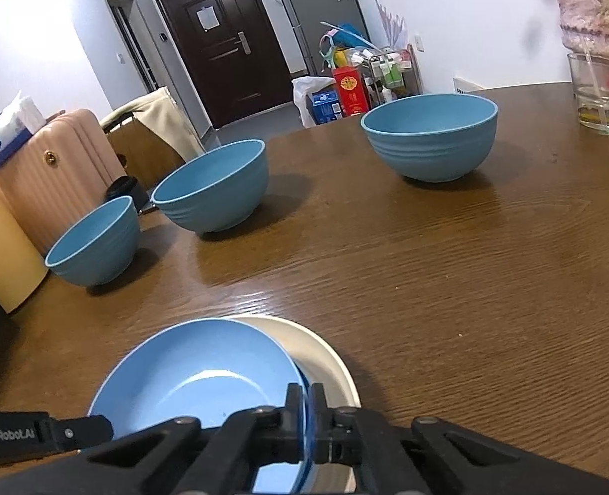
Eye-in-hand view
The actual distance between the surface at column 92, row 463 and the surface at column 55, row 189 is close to 0.704 m.
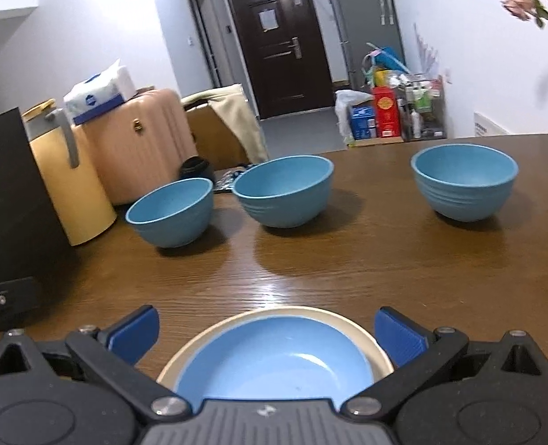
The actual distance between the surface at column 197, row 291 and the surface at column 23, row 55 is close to 4.093 m.
